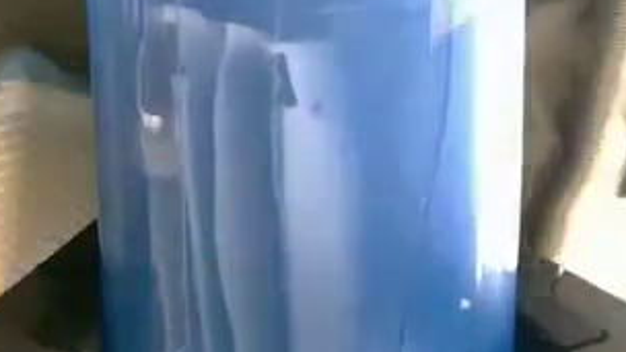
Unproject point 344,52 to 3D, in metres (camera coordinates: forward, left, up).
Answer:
(0.061, -0.003, 0.011)

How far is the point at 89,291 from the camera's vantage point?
69 millimetres

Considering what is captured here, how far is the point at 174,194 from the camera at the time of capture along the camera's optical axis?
6.2 centimetres

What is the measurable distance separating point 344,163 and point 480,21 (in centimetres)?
1.8

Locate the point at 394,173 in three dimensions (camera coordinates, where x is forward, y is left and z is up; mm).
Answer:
(63, -7, 0)

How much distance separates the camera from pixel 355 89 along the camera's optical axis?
0.062 metres

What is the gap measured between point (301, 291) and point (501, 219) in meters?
0.020

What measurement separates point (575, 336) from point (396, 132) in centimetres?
2.5

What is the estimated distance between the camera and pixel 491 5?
0.063m

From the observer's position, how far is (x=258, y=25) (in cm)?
6.0

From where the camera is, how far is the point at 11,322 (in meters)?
0.062

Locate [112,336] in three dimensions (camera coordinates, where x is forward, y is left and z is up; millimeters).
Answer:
(67, 20, -16)

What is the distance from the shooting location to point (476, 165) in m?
0.064

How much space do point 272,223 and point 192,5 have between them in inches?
0.85

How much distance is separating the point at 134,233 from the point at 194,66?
17 mm

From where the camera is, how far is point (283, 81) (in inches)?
2.40

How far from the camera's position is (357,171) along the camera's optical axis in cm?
6.3
